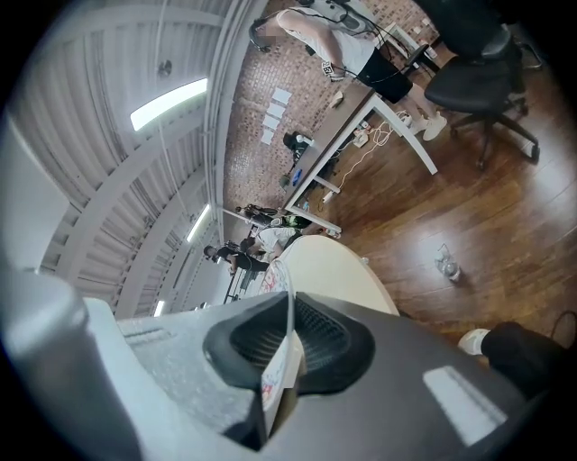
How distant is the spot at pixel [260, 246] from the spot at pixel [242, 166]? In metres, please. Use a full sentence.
The real-world distance between the spot at pixel [242, 166] and the spot at pixel [260, 246] is approximately 2.50 metres.
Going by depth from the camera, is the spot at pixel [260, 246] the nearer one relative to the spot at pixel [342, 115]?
no
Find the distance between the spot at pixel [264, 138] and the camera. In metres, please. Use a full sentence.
In this image, the depth of the spot at pixel [264, 138] is roughly 2.46 metres.
